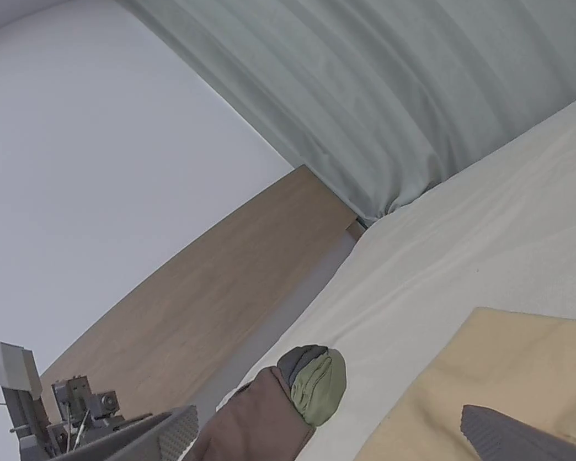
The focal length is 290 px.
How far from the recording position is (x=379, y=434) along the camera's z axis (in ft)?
0.740

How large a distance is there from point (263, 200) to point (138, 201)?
1.730 feet

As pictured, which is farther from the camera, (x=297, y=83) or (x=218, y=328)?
(x=297, y=83)

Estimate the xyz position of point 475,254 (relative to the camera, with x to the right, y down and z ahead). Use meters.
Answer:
(0.320, 0.035, 0.424)

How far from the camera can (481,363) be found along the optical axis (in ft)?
0.695

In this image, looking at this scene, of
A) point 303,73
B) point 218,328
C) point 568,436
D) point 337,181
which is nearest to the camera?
point 568,436

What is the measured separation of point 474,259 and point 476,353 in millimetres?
240

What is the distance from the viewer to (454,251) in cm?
49.8

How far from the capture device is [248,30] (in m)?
1.238

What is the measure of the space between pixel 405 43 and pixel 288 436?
117.5 cm

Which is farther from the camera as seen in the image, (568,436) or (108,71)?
(108,71)

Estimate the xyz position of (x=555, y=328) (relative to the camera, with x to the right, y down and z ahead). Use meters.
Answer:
(0.222, 0.077, 0.167)

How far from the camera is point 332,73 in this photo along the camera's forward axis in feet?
3.669

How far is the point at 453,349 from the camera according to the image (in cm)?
26.0

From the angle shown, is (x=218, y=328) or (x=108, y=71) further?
(x=108, y=71)

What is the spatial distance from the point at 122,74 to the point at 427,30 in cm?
147.7

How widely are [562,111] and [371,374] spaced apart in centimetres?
94.3

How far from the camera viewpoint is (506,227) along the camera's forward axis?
41.0 centimetres

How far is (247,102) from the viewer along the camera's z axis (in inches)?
56.18

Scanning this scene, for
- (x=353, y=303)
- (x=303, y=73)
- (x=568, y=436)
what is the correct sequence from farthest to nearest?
(x=303, y=73) → (x=353, y=303) → (x=568, y=436)

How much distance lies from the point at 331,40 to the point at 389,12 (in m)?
0.261

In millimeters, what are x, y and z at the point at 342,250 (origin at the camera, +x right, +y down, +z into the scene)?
(261, 95, 1346)

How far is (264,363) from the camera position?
814mm
